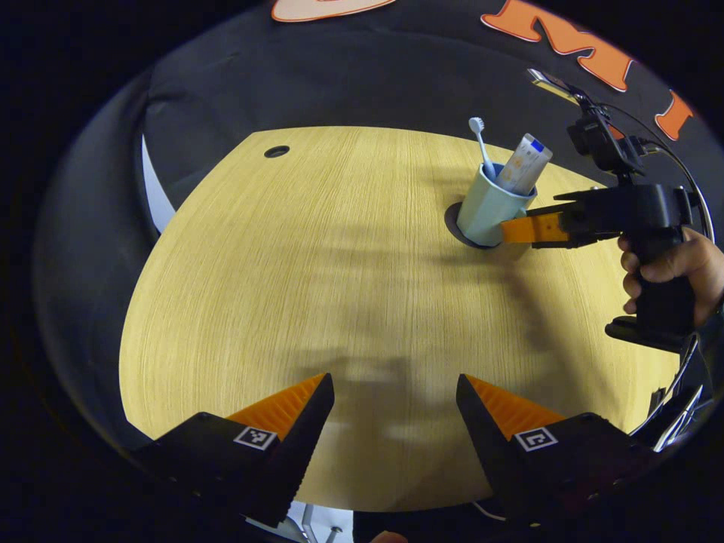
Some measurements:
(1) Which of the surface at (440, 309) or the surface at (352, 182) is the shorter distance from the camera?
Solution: the surface at (440, 309)
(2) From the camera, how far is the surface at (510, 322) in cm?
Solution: roughly 21.9 centimeters
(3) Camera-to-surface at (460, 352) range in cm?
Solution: roughly 20.8 centimeters
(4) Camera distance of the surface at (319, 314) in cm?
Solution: roughly 23.6 centimeters
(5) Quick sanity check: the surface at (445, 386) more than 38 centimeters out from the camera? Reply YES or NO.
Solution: NO
